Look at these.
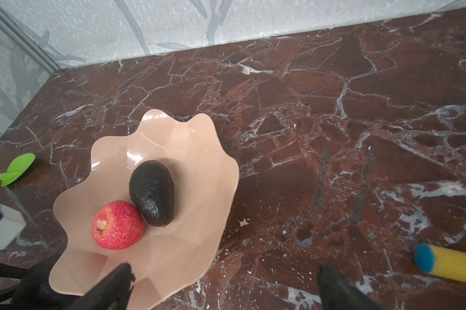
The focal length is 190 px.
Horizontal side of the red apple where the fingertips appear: right
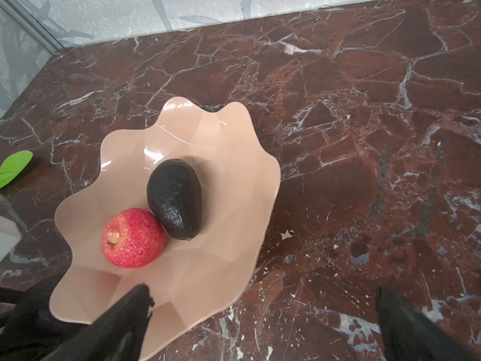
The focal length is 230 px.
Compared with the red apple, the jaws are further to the right in the image.
